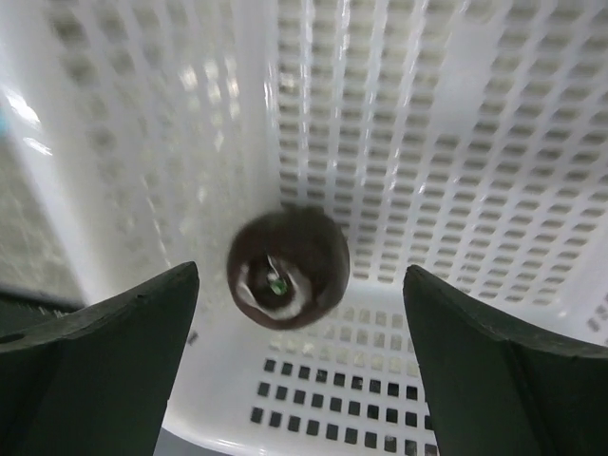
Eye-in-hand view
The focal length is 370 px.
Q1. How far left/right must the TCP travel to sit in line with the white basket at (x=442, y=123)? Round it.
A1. 7 centimetres right.

